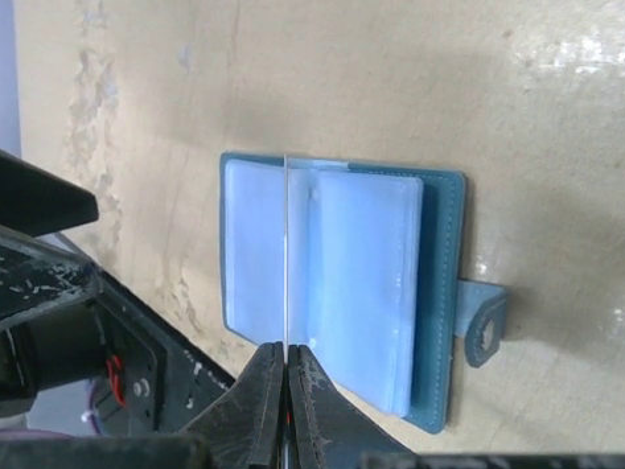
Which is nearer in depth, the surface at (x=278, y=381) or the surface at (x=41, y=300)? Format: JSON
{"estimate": "surface at (x=278, y=381)"}
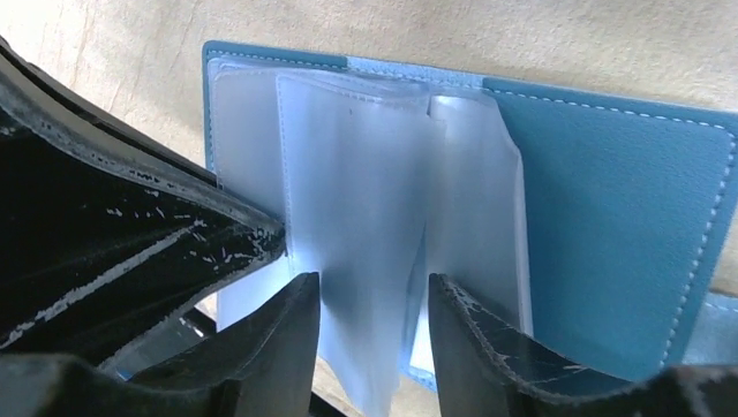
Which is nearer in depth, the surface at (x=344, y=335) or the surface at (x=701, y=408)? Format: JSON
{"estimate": "surface at (x=701, y=408)"}
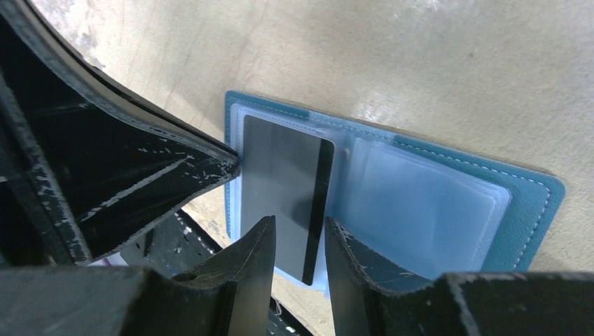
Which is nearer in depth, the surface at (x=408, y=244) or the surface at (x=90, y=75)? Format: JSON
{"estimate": "surface at (x=90, y=75)"}
